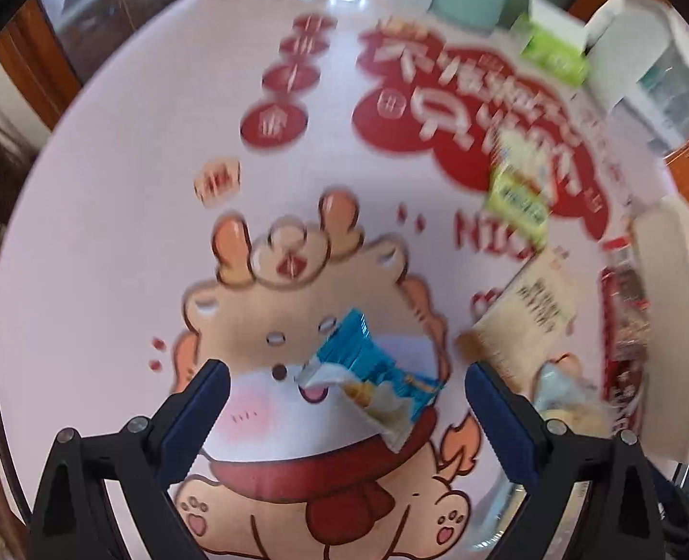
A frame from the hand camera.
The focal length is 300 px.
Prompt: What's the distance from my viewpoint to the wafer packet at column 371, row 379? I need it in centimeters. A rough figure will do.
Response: 15 centimeters

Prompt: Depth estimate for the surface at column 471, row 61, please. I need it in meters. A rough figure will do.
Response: 0.28 meters

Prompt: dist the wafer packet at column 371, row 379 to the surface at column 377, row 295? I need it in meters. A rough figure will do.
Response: 0.06 meters

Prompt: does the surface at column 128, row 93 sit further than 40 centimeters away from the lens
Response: No

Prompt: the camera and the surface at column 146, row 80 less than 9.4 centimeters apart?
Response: No

